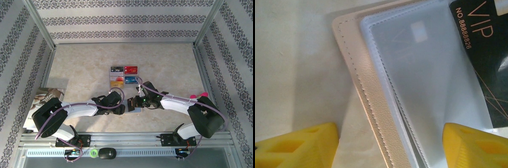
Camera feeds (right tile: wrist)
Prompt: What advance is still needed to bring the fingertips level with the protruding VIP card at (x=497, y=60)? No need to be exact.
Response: 0.02 metres or so.

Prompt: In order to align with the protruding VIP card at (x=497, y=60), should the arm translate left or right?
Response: Right!

